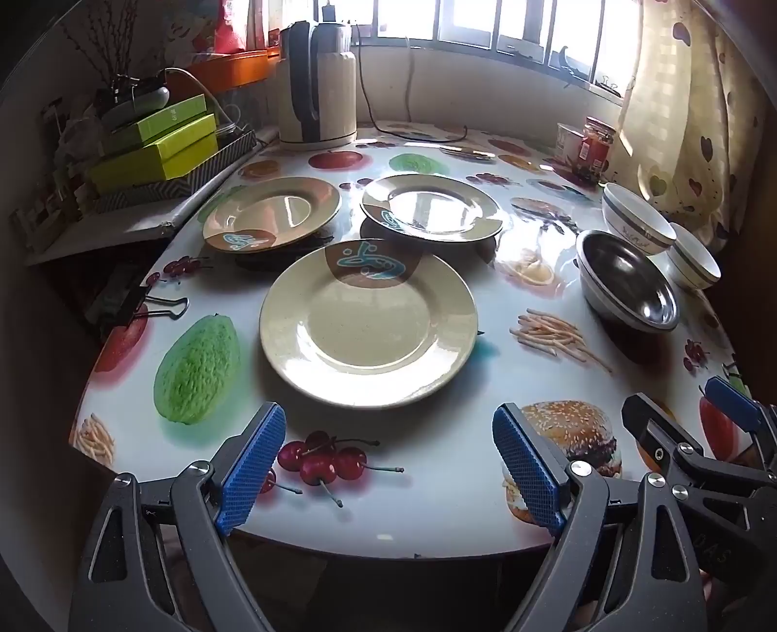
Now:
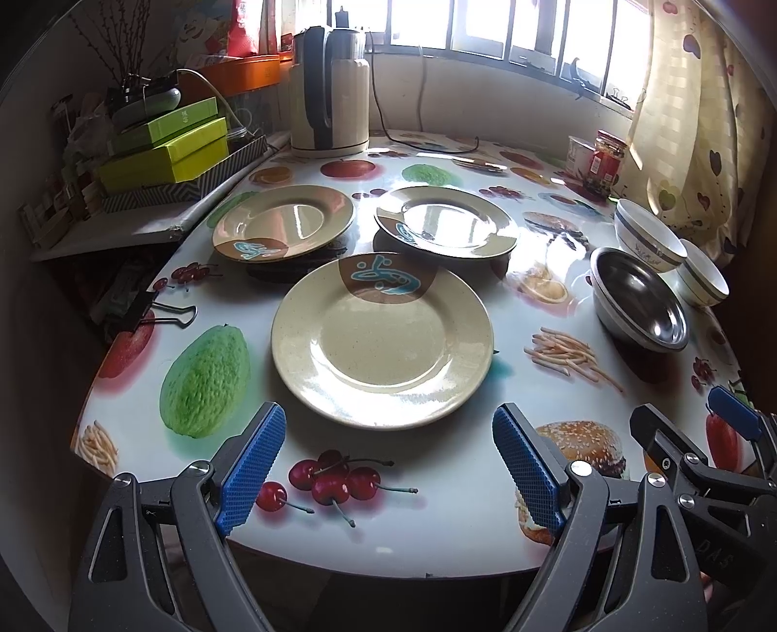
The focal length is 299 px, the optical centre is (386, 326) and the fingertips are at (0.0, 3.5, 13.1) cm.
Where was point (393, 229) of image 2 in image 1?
[378, 216]
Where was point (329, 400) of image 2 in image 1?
[315, 382]
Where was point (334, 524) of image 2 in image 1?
[322, 505]
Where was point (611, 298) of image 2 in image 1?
[598, 280]
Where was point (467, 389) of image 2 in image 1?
[451, 369]
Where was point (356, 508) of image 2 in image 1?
[343, 488]
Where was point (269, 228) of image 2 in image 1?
[257, 219]
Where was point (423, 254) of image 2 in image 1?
[408, 239]
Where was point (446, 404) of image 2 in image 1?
[430, 384]
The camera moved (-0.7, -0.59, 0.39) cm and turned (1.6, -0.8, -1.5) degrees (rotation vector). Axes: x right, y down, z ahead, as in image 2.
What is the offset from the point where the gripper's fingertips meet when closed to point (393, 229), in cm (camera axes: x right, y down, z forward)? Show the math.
In image 1: (378, 216)
Lens distortion: small
Without the rotation = (378, 216) rotated by (-1.6, 0.8, 1.5) degrees = (385, 225)
Parallax in x = 385 − 393 = -8 px, too small to triangulate
Depth by eye ≈ 25.5 cm
Right of the camera ≈ 0.6 cm
Down from the camera ≈ -8.5 cm
Offset = (right, down, depth) − fingertips = (0.6, -8.5, 25.5) − (0.0, 3.5, 13.1) = (0.6, -12.0, 12.4) cm
Between the fingers? no
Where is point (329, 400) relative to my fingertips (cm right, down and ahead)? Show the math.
In image 1: (315, 382)
Lens distortion: small
Without the rotation = (315, 382) rotated by (-1.6, 0.8, 1.5) degrees = (317, 389)
Parallax in x = 317 − 329 = -12 px
Pixels from centre = 317 − 386 = -69 px
Depth = (focal length × move right − pixels from centre × move ahead) ÷ parallax = (299 × (-0.7) − (-69) × 0.39) ÷ (-12) = (-209.3 − (-26.91)) ÷ (-12) = -182.39 ÷ (-12) = 15.2 cm
Right of the camera ≈ -3.0 cm
Down from the camera ≈ 3.9 cm
Offset = (right, down, depth) − fingertips = (-3.0, 3.9, 15.2) − (0.0, 3.5, 13.1) = (-3.0, 0.4, 2.1) cm
Between the fingers? no
